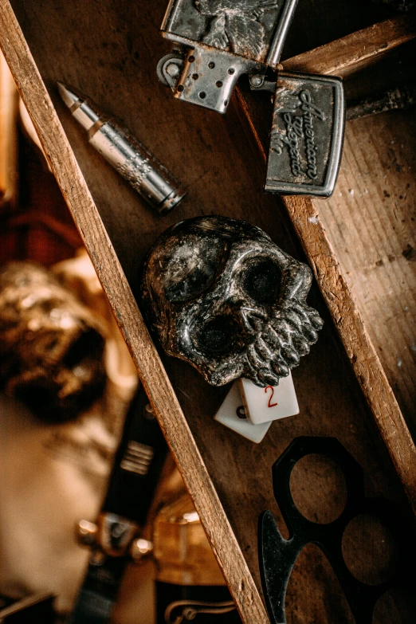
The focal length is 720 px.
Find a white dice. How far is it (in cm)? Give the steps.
Location: (268, 400)
Edge pixels: (243, 401), (296, 399)
Apparent span = √((296 - 243)² + (401 - 399)²) = 53 px
Actual span ≈ 1.7 cm
Distance = focal length · actual span / apparent span = 720 · 1.7 / 53 = 23.1 cm
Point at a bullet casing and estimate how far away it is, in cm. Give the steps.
Location: (123, 151)
Edge pixels: (58, 83), (174, 206)
Apparent span = √((174 - 58)² + (206 - 83)²) = 169 px
Actual span ≈ 5.6 cm
Distance = focal length · actual span / apparent span = 720 · 5.6 / 169 = 23.9 cm
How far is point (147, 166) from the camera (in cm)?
23.8
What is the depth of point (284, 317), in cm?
20.7
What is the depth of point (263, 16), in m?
0.216
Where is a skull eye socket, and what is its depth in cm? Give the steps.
Location: (263, 281)
Edge pixels: (261, 259), (265, 303)
Apparent span = √((265 - 261)² + (303 - 259)²) = 44 px
Actual span ≈ 1.3 cm
Distance = focal length · actual span / apparent span = 720 · 1.3 / 44 = 21.3 cm
